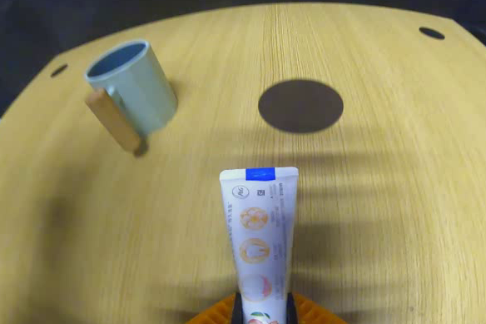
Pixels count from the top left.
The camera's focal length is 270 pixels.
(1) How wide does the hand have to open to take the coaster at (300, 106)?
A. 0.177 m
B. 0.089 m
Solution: B
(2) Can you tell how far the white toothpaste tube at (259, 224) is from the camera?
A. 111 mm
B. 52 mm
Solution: A
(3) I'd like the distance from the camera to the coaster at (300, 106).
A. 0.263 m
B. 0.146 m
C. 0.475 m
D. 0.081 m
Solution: A
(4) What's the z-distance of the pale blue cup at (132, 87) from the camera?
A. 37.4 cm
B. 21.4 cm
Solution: B
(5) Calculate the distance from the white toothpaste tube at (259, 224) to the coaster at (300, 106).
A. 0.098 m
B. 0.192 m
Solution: B
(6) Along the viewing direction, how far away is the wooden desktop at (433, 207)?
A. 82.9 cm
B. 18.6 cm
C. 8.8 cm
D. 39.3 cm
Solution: B
